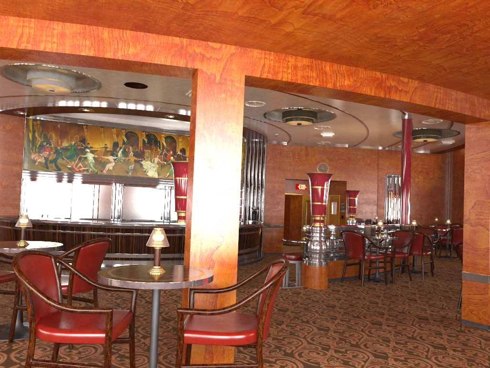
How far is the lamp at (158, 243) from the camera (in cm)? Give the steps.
Edges: (157, 227), (157, 274)
Real size: about 26.8 cm
Apparent size = 274 - 227 = 47 px
Focal length: about 420 px
Depth = focal length * real size / apparent size = 420 * 26.8 / 47 = 239.5 cm
